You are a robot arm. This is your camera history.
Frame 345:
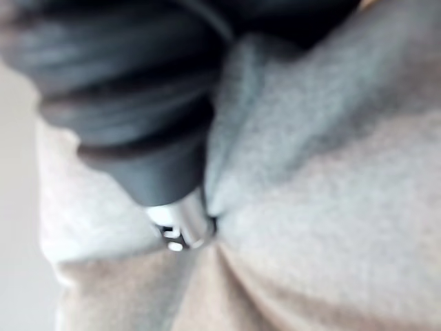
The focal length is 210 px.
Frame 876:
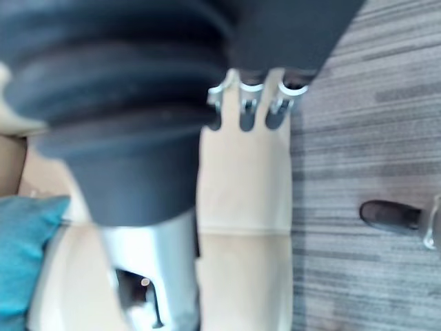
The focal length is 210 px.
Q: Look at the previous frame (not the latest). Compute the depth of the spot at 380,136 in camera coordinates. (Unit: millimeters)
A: ~63 millimetres
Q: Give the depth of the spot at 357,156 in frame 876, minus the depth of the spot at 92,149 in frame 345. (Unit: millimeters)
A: 475 millimetres
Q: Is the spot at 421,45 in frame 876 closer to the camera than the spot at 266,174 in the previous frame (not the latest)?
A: no
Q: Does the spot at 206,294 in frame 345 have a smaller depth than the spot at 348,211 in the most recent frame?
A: yes
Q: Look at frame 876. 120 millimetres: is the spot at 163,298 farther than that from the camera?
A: no
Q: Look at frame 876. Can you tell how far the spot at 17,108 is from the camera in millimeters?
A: ~50 millimetres
